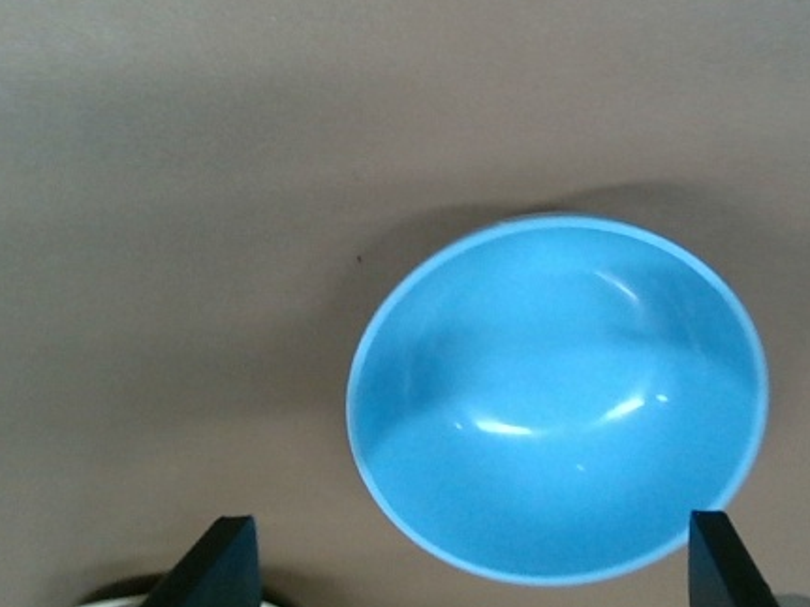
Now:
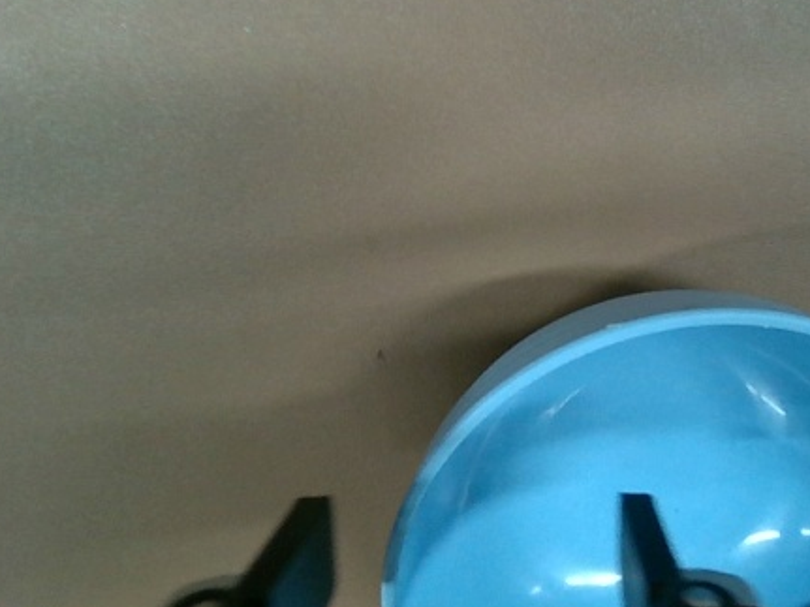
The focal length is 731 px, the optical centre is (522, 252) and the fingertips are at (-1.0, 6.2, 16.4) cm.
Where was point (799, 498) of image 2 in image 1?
[657, 374]
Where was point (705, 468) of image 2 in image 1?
[593, 352]
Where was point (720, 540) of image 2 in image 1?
[603, 404]
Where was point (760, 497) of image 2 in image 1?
[631, 374]
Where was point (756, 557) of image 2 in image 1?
[626, 415]
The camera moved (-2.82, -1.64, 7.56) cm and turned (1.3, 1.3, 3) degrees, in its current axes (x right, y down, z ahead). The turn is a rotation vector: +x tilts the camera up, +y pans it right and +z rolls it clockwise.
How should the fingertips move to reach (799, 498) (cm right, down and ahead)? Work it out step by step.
Same point in image 1: (657, 374)
Lens distortion: small
With the camera's turn undone = (657, 374) rotated by (-1.3, -1.3, -3) degrees = (647, 384)
Shift in x = 647 − 799 = -152 px
Pixels from centre = 647 − 522 = 125 px
Depth = (focal length × move right − pixels from centre × move ahead) / shift = (731 × (-2.82) − 125 × 7.56) / (-152) = (-2061.42 − 945) / (-152) = -3006.42 / (-152) = 19.8 cm
Right of the camera = (x − centre x) × depth / focal length = (799 − 522) × 19.8 / 731 = 7.5 cm
Down from the camera = (y − centre y) × depth / focal length = (498 − 252) × 19.8 / 731 = 6.7 cm
Offset = (right, down, depth) − fingertips = (7.5, 6.7, 19.8) − (-1.0, 6.2, 16.4) = (8.5, 0.5, 3.4) cm
Between the fingers? no
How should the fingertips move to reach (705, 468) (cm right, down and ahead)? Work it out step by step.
Same point in image 1: (593, 352)
Lens distortion: small
With the camera's turn undone = (593, 352) rotated by (-1.3, -1.3, -3) degrees = (582, 365)
Shift in x = 582 − 705 = -123 px
Pixels from centre = 582 − 522 = 60 px
Depth = (focal length × move right − pixels from centre × move ahead) / shift = (731 × (-2.82) − 60 × 7.56) / (-123) = (-2061.42 − 453.6) / (-123) = -2515.02 / (-123) = 20.4 cm
Right of the camera = (x − centre x) × depth / focal length = (705 − 522) × 20.4 / 731 = 5.1 cm
Down from the camera = (y − centre y) × depth / focal length = (468 − 252) × 20.4 / 731 = 6.0 cm
Offset = (right, down, depth) − fingertips = (5.1, 6.0, 20.4) − (-1.0, 6.2, 16.4) = (6.1, -0.2, 4.0) cm
Between the fingers? no
